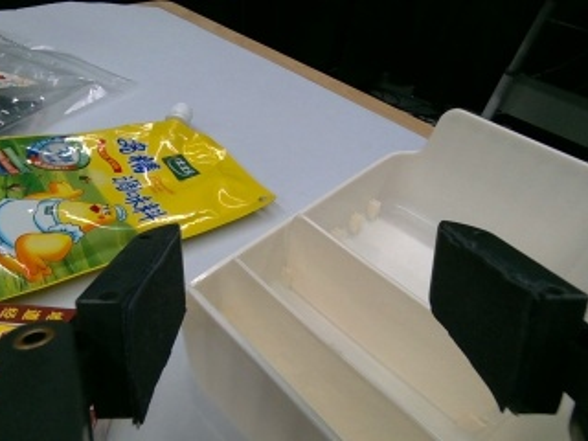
Operator: Say which is nearer to the lens: the spot at (x=576, y=116) or the spot at (x=285, y=162).
a) the spot at (x=576, y=116) b) the spot at (x=285, y=162)
Robot: b
Operator: camera to the spot at (x=414, y=254) distance pls
a) 6.8 in b) 11.8 in
Robot: b
Operator: I'd like to know which is nearer the camera: the spot at (x=554, y=355) or the white divided plastic tray @ (x=399, y=304).
a) the spot at (x=554, y=355) b) the white divided plastic tray @ (x=399, y=304)
Robot: a
Operator: Is the spot at (x=447, y=383) more than 3 in from where the picture was taken?
a) No b) Yes
Robot: b
Operator: What's the straight distance from the spot at (x=530, y=140) over to the white divided plastic tray @ (x=399, y=304)?
a) 5.8 in b) 12.1 in
Robot: a
